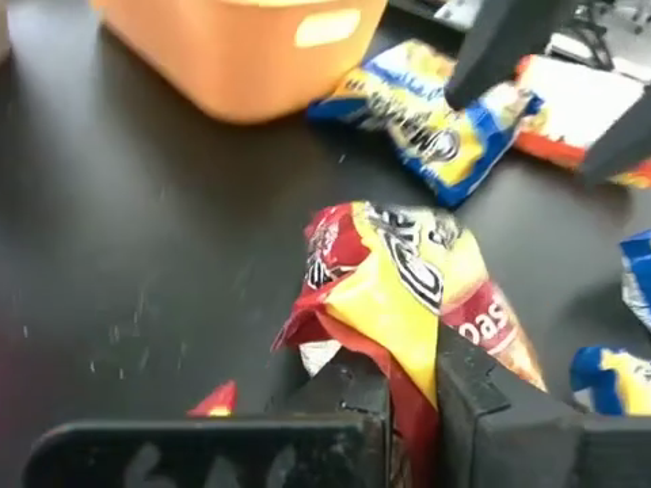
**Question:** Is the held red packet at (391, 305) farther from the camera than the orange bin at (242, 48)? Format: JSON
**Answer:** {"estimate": false}

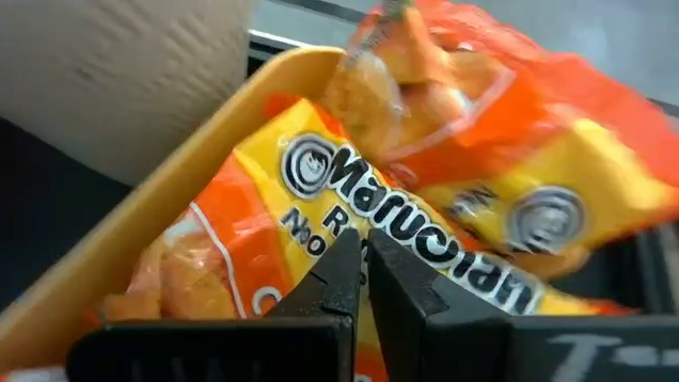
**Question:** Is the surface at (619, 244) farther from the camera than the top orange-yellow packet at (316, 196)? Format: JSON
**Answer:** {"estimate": true}

